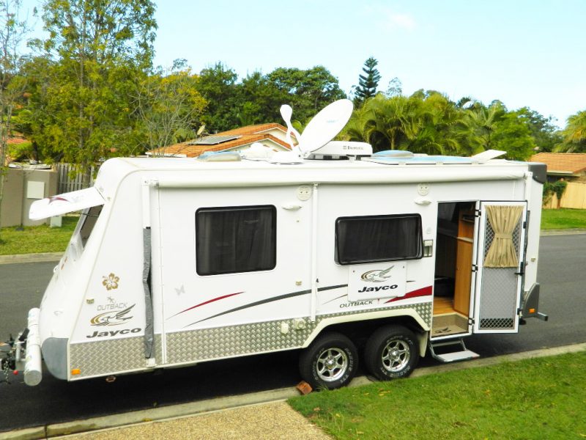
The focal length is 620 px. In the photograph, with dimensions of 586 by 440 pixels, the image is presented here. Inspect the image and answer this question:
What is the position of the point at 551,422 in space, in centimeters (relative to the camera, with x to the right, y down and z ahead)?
(252, 197, 605)

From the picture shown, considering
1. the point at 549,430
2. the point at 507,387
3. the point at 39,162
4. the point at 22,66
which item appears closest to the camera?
the point at 549,430

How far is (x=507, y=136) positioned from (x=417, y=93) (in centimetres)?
805

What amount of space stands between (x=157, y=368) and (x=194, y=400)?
911 millimetres

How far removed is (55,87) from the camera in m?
19.0

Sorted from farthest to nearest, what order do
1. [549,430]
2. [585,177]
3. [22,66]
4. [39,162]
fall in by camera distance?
[585,177] > [39,162] > [22,66] > [549,430]

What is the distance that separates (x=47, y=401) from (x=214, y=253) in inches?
99.6

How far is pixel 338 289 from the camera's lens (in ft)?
22.9

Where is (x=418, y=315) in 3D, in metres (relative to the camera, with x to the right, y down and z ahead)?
(1.50, 1.14, 7.41)

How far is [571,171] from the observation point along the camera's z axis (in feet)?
123

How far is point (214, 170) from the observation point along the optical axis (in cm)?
643

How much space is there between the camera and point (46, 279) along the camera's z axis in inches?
501

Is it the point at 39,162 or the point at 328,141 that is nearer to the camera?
the point at 328,141

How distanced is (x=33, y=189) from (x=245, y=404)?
49.3 ft

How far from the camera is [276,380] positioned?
7.65 m

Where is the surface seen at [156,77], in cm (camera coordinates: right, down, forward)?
(-427, -445, 1934)

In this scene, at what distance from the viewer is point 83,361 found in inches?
235

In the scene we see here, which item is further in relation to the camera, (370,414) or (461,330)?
(461,330)

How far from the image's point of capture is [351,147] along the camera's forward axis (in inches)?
317

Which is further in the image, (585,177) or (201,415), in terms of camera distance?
(585,177)

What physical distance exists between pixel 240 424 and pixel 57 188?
17782 millimetres

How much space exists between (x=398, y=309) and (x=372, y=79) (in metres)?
38.9

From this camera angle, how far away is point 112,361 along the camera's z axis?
6.08 metres
